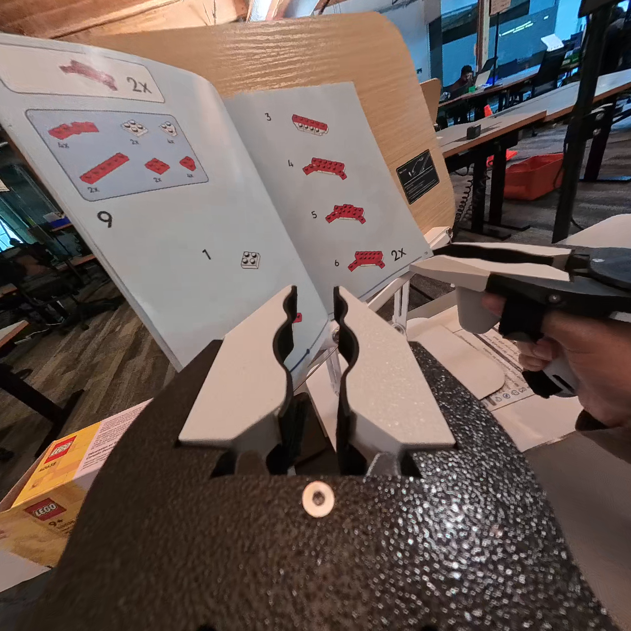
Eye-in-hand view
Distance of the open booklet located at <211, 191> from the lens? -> about 14.9 cm
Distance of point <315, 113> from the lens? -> about 20.0 cm
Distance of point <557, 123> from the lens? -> about 415.2 cm
